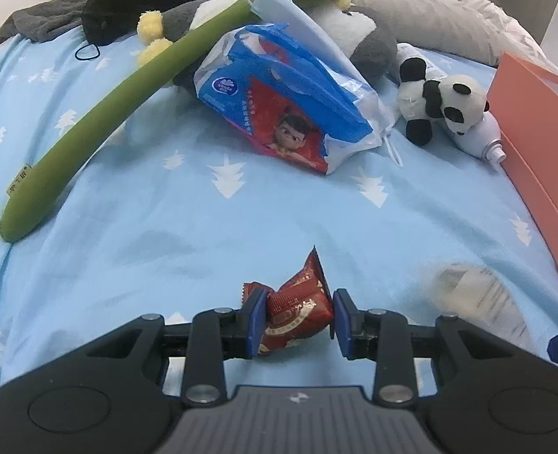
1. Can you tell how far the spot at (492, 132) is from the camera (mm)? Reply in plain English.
In camera coordinates, the spot at (492, 132) has a depth of 299 millimetres.
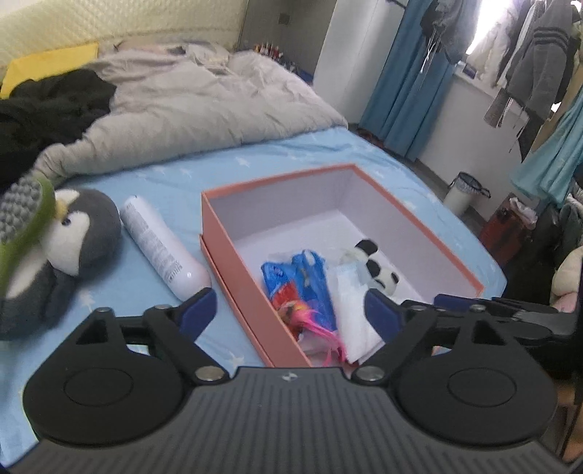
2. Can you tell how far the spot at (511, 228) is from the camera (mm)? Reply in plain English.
In camera coordinates, the spot at (511, 228) has a depth of 1203 millimetres.
